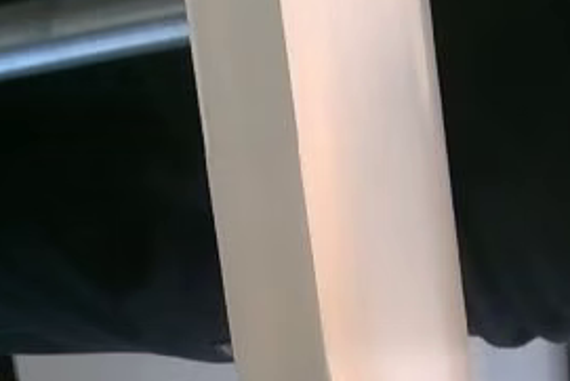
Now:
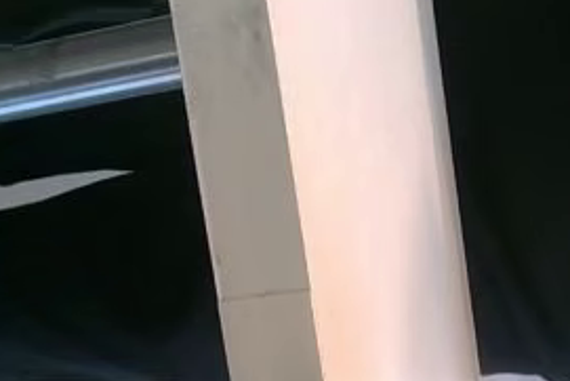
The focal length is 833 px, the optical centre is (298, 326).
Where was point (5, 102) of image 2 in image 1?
moved
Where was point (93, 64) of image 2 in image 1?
moved
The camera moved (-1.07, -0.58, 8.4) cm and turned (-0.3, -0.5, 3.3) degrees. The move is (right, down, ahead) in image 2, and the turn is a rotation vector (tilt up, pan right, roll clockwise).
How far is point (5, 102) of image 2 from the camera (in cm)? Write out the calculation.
In image 1: it moved, so can't triangulate
Depth ~ 33.9 cm
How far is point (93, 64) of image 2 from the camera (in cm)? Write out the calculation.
In image 1: it moved, so can't triangulate
Depth ~ 32.5 cm
